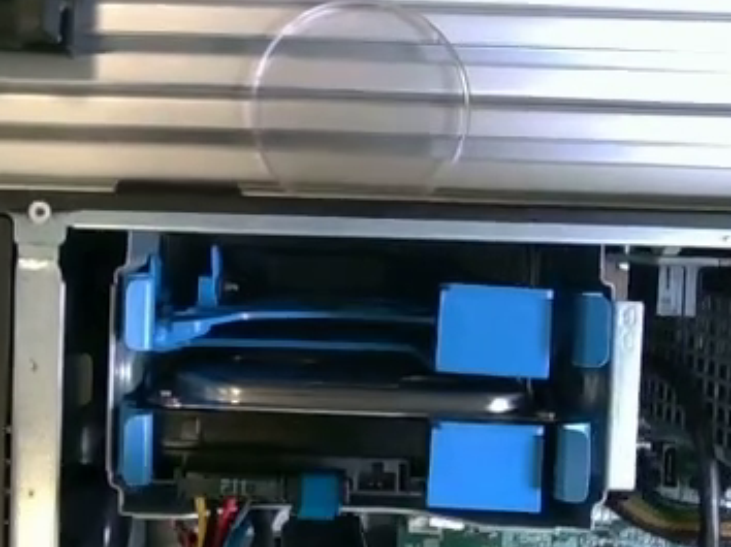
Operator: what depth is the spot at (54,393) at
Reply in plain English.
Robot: The range from the camera to the spot at (54,393) is 17.0 cm.
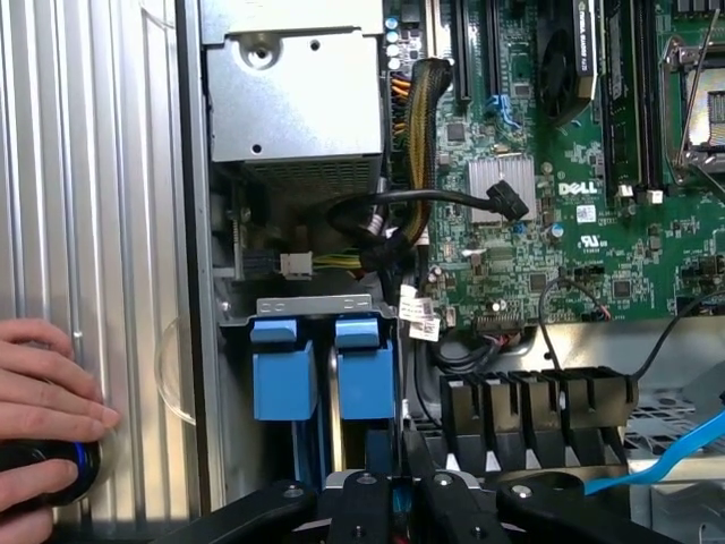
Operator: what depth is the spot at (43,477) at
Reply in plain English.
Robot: The range from the camera to the spot at (43,477) is 27.1 cm.
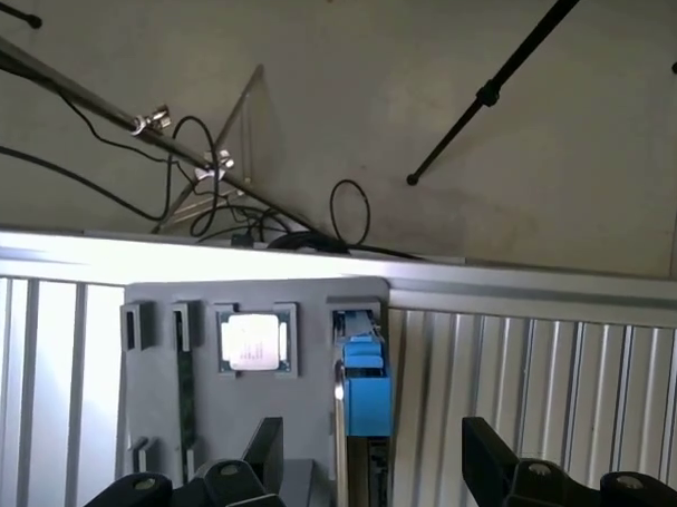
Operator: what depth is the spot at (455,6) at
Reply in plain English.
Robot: The range from the camera to the spot at (455,6) is 116.1 cm.
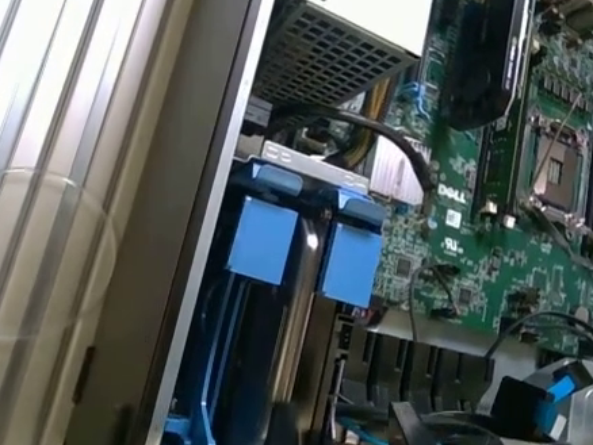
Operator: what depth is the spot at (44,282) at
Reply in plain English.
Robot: The range from the camera to the spot at (44,282) is 29.6 cm.
